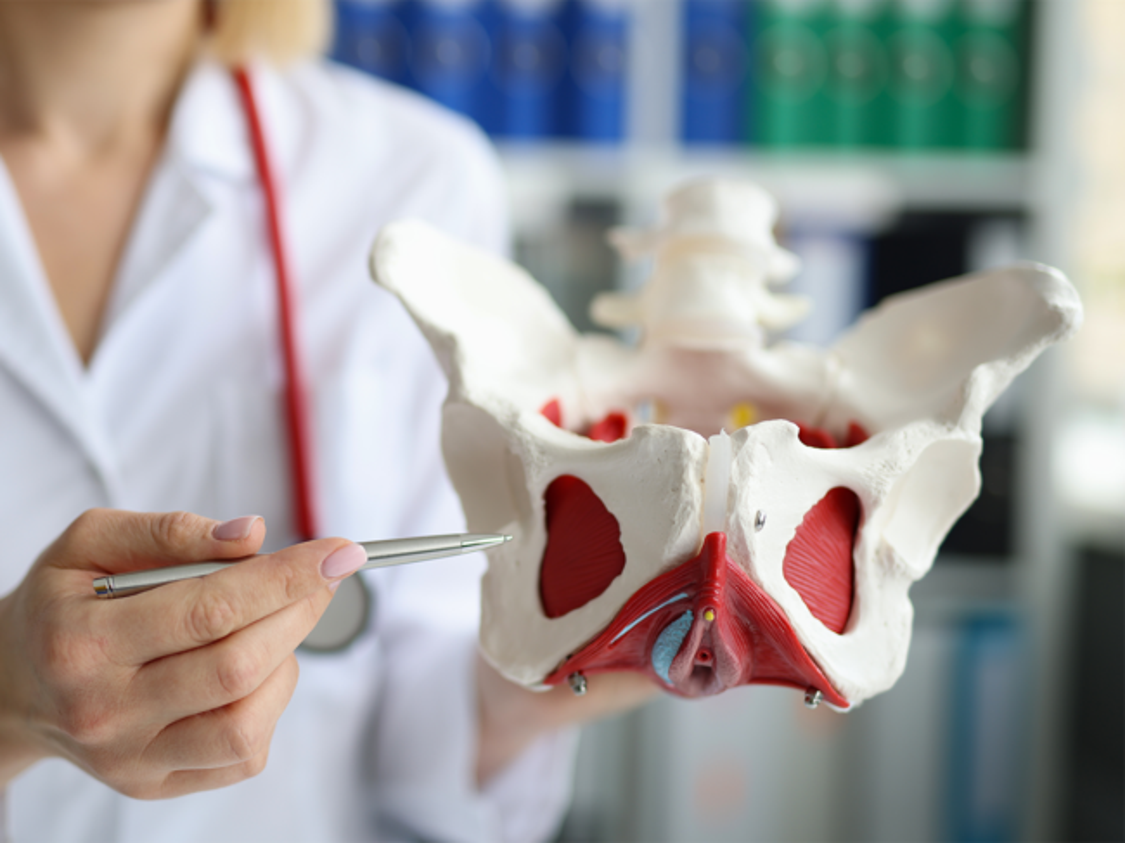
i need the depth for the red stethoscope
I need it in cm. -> Roughly 75.0 cm.
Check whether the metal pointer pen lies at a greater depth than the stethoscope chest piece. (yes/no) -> No
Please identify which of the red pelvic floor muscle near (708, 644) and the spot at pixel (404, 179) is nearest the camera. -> The red pelvic floor muscle near (708, 644) sits closer.
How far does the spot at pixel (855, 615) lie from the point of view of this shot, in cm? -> Roughly 51.6 cm from the viewpoint.
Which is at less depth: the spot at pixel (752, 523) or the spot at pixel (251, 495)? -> Going with the spot at pixel (752, 523).
